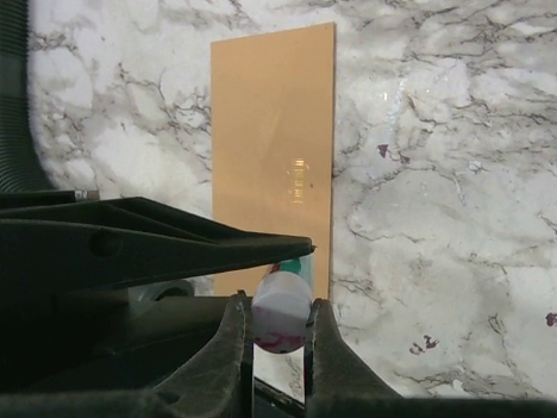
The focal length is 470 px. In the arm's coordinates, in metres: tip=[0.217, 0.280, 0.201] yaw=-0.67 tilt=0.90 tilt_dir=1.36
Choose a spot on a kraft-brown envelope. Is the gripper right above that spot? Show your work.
Kraft-brown envelope: at (273, 80)
Going straight down, the gripper lands at: (439, 254)
Error right in the picture ≈ -0.123 m
Error up in the picture ≈ 0.130 m
Picture right, in the arm's axes = (cos(yaw), sin(yaw)) = (cos(-0.67), sin(-0.67)) = (0.784, -0.621)
Picture up, in the arm's axes = (-sin(yaw), cos(yaw)) = (0.621, 0.784)
Move = error right * picture right + error up * picture up = -0.123 * (0.784, -0.621) + 0.130 * (0.621, 0.784) = (-0.016, 0.178) m
New position = tip + move = (0.217, 0.280) + (-0.016, 0.178) = (0.201, 0.458) m
Length of the move = sqrt((-0.016)^2 + 0.178^2) = 0.179 m
Lined up (within 0.02 m)? 0.179 >= 0.02, so no
